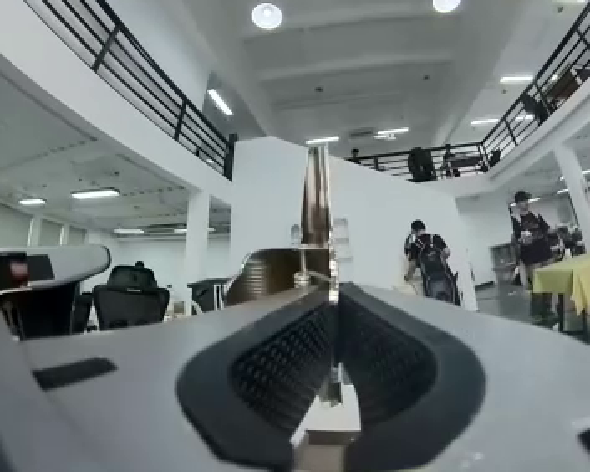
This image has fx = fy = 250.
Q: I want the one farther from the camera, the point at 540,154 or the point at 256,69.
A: the point at 256,69
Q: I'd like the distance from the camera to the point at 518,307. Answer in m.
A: 3.11 metres
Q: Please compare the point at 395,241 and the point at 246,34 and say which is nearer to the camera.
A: the point at 395,241
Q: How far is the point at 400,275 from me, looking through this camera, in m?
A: 3.73 metres
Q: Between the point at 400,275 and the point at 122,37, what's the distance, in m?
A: 5.02 metres
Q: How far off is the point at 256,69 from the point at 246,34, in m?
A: 1.11 metres
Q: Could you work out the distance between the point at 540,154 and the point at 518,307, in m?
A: 2.58 metres
